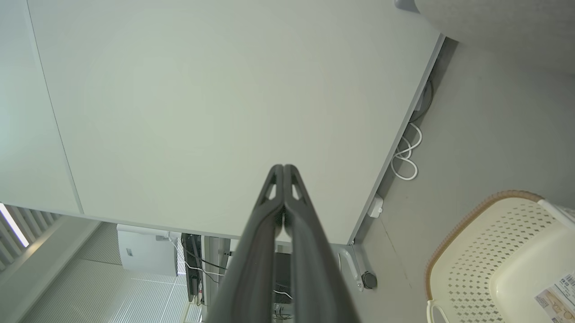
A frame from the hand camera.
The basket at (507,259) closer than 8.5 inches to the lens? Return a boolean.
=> false
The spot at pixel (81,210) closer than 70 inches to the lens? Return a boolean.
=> true
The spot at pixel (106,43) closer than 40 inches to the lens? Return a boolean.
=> true
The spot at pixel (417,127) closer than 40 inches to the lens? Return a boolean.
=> true
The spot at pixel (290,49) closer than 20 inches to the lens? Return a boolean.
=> false
